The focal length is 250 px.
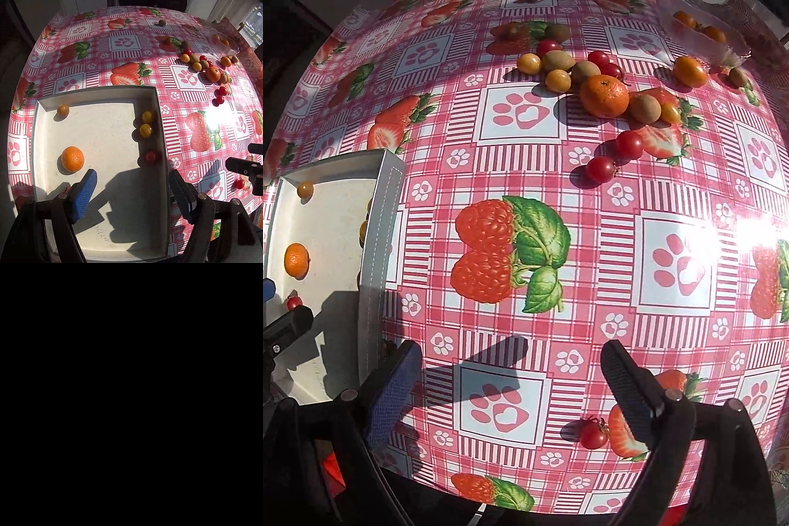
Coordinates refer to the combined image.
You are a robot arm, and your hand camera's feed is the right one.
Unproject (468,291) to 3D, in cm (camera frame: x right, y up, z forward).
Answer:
(-4.3, -2.1, 18.1)

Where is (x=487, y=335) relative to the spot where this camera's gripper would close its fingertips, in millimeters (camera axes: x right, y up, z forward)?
(-21, -10, 50)

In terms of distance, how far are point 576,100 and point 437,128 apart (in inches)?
4.98

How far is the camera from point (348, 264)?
7.68 inches

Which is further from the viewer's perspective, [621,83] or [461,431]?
[461,431]

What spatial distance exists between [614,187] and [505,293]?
11.3 centimetres

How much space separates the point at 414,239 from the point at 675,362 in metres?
0.229

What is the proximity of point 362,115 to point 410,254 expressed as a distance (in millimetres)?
202

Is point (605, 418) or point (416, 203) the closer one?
point (605, 418)

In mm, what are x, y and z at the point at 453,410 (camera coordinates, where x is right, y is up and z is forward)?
(-59, -124, 176)

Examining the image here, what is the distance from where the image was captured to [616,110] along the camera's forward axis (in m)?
0.155

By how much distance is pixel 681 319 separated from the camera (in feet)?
0.512

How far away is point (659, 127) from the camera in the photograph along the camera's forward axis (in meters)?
0.167

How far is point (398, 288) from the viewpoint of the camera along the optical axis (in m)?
0.189

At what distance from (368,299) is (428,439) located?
0.466 feet

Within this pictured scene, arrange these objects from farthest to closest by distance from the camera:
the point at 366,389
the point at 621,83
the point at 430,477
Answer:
the point at 430,477
the point at 621,83
the point at 366,389

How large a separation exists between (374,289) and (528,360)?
0.134 metres

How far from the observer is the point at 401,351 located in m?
0.093

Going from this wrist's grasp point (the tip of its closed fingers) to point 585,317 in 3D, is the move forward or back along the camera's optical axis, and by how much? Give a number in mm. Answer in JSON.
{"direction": "forward", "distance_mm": 41}

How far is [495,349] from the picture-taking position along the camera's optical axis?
0.175m

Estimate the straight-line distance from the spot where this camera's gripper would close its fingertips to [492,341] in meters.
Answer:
0.054

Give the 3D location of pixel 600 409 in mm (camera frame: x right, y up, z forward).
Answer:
(59, -111, 161)

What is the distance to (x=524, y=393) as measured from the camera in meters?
0.169

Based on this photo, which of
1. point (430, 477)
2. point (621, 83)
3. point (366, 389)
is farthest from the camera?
point (430, 477)

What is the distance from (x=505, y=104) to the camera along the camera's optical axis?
18.7cm

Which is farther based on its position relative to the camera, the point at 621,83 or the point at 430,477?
the point at 430,477

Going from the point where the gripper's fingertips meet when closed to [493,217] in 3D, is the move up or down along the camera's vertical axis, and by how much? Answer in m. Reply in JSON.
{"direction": "up", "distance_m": 0.077}
